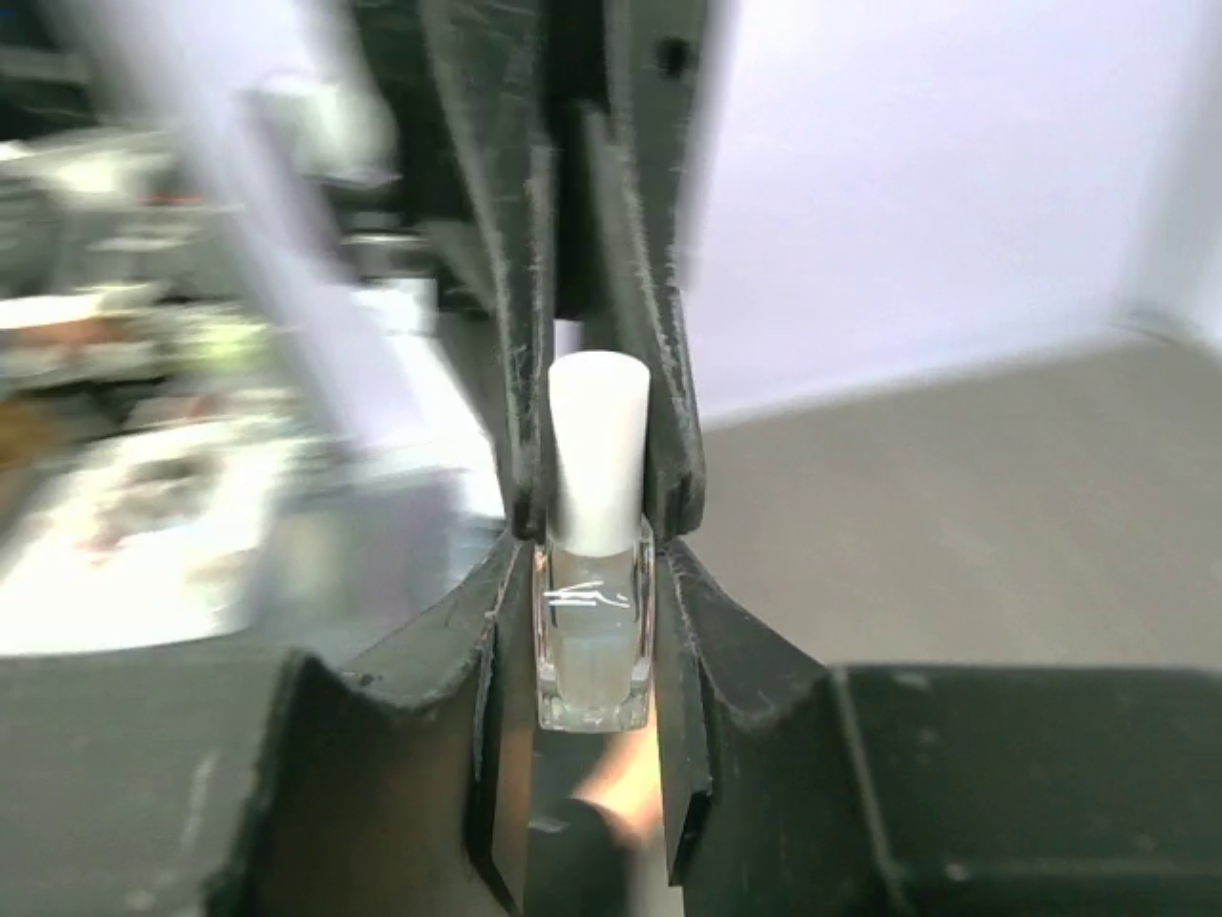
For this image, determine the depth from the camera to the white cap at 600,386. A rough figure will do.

Estimated at 0.11 m.

